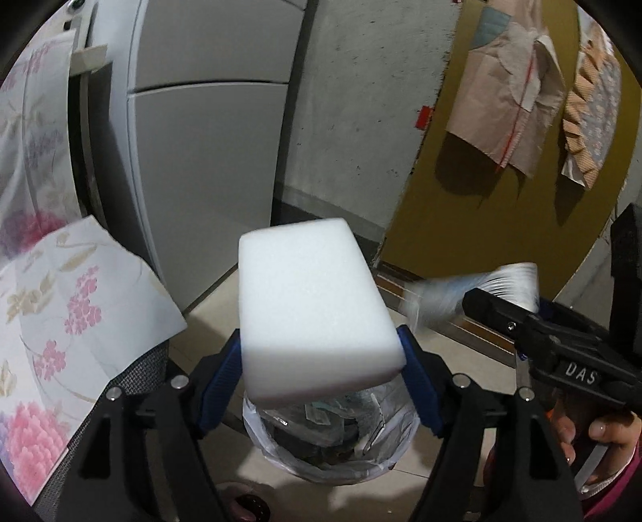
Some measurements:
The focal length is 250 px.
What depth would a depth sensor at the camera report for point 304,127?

75.6 cm

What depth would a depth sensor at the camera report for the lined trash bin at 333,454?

34.3 cm

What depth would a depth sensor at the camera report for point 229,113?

46.8 cm

